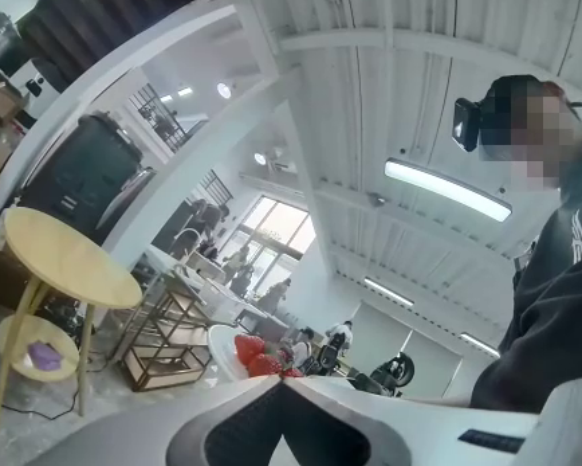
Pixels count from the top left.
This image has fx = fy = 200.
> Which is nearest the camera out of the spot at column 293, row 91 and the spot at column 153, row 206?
the spot at column 153, row 206
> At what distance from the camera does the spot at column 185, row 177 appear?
about 4.4 feet
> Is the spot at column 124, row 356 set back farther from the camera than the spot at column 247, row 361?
yes
